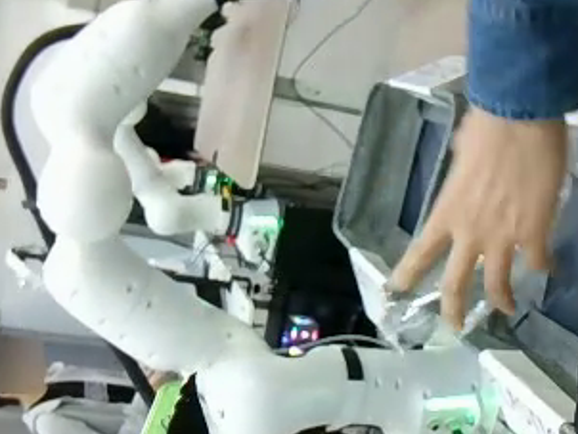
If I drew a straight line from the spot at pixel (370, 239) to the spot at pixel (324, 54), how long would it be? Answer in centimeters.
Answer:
~159 cm.
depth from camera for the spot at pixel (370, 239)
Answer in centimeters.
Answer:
~92 cm.
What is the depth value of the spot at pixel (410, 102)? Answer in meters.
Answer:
~0.92 m.
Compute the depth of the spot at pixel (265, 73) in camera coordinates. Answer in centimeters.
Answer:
~193 cm.
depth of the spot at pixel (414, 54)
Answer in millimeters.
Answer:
~1005 mm.
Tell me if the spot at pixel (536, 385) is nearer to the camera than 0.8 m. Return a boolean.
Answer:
True
